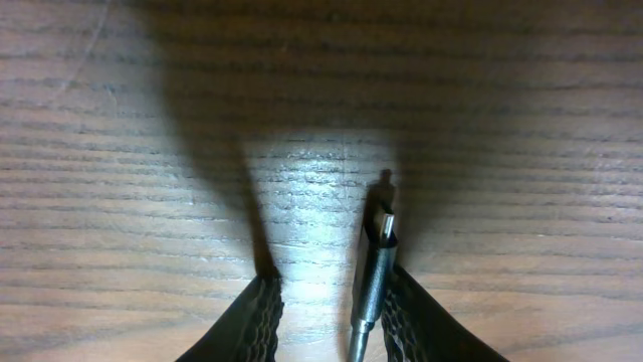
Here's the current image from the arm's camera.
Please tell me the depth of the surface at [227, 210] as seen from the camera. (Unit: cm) 7.6
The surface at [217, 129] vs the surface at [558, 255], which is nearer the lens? surface at [217, 129]
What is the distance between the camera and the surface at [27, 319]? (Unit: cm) 10.2
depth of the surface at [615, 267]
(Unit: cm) 9.7
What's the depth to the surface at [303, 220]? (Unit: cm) 7.9
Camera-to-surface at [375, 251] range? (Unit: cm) 7.6
